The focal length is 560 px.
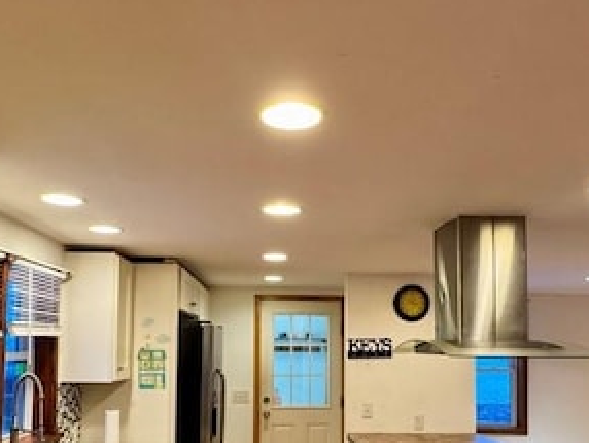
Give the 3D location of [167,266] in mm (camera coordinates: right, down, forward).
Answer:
(-852, 326, 3731)

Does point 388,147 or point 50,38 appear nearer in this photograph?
point 50,38

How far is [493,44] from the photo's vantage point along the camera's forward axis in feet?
3.81

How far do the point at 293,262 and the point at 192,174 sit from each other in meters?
2.06

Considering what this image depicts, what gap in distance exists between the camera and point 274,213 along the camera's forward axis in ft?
8.24

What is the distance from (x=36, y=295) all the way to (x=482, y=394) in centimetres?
457

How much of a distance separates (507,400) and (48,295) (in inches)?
184

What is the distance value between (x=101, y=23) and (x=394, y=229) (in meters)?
2.00

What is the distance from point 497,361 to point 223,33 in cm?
540

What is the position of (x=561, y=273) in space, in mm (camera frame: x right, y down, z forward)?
(2066, 428, 4357)

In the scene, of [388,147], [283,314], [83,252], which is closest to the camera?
[388,147]

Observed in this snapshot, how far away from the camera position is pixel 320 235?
3007 mm

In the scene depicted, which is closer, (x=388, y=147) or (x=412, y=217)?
(x=388, y=147)

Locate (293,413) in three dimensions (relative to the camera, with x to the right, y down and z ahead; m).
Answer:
(-0.01, 1.90, 5.26)

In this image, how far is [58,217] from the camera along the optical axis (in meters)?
2.60

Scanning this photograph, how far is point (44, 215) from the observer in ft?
8.43

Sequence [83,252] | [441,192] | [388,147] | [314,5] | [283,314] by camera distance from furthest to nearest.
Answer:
[283,314]
[83,252]
[441,192]
[388,147]
[314,5]

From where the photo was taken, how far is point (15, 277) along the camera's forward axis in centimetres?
264

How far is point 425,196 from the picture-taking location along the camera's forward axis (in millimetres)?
2263

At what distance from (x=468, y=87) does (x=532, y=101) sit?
7.6 inches

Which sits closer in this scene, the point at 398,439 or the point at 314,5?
the point at 314,5

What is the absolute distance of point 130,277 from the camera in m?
3.61

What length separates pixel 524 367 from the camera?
560 centimetres
